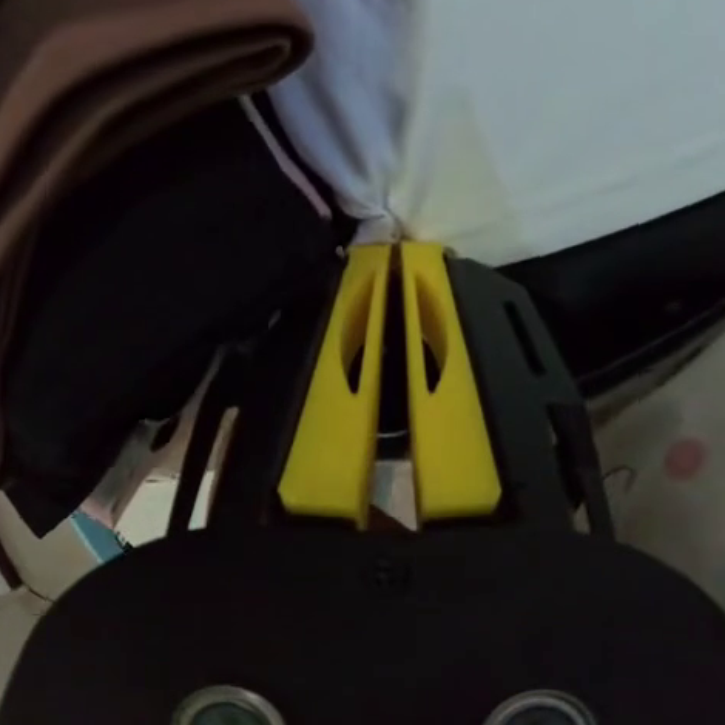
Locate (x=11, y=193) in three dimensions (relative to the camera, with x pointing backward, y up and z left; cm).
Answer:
(-8.4, 3.5, 9.1)

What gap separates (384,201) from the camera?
0.163m

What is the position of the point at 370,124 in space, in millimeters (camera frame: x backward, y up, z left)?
(-151, 92, -2)

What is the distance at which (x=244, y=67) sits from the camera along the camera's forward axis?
100 mm

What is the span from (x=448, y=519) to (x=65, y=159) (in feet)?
0.368

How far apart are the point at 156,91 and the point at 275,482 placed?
0.299ft

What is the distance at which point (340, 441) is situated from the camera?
3.06 inches

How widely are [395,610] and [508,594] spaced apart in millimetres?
14

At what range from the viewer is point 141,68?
0.079 meters

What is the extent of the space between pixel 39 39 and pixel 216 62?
48mm

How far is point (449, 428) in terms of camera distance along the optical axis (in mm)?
78

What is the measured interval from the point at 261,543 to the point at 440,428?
36 mm

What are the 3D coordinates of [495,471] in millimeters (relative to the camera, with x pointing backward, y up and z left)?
(-72, -19, -22)

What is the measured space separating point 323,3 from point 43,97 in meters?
0.125

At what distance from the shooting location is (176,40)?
0.079m

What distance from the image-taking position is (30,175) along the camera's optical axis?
0.272 feet

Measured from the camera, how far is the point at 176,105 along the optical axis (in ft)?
0.309

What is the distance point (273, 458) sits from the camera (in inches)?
2.96
